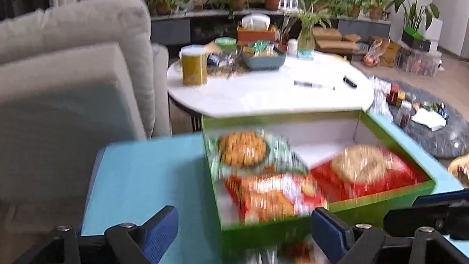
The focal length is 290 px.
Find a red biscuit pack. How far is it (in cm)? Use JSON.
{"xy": [365, 167], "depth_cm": 34.2}
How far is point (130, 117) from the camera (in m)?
0.470
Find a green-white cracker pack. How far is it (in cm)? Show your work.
Location: (246, 149)
Opposite edges: (208, 157), (292, 150)
Apparent span = √((292 − 208)² + (157 − 150)²) = 84 px
Real span ≈ 11.6 cm
Depth = focal length × real span ÷ apparent span = 290 × 11.6 ÷ 84 = 40.0 cm
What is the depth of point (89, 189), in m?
0.372
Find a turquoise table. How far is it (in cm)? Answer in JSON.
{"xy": [143, 172], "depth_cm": 41.4}
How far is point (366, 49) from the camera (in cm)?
244.9
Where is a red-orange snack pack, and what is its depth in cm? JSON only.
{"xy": [274, 195], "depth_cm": 32.5}
